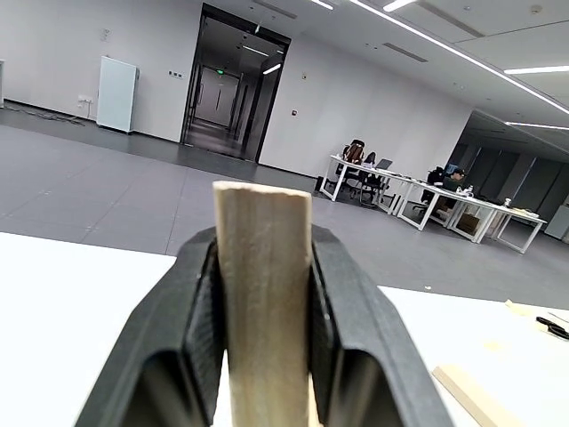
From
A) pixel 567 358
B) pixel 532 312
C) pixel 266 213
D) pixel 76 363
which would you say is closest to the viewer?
pixel 266 213

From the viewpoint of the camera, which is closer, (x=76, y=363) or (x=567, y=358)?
(x=76, y=363)

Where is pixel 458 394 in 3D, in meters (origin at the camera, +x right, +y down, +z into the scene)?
(0.249, 0.240, 0.380)

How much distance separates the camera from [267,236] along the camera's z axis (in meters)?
0.066

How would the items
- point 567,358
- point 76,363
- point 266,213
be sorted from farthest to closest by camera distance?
point 567,358 > point 76,363 > point 266,213

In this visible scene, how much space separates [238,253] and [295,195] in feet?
0.067

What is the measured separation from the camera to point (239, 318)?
0.071 metres

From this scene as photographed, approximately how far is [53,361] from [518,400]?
0.625 m

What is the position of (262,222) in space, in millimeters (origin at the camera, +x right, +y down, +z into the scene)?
(-5, 0, 66)

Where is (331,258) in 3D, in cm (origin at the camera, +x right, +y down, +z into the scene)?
(1.2, 0.9, 6.7)

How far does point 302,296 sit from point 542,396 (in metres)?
0.624

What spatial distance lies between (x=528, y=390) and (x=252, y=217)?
63.2 cm

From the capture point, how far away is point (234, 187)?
6.5 centimetres

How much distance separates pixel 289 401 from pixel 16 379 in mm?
298

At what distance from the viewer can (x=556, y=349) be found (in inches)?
23.80

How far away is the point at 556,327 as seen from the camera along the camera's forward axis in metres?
0.703

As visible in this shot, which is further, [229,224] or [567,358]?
[567,358]

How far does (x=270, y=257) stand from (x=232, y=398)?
4.4 cm

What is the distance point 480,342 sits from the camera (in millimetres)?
538

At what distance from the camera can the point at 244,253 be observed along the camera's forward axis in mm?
67

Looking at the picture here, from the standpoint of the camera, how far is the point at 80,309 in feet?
1.074

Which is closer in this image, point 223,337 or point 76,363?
point 223,337

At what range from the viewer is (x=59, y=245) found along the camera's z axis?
42.3cm
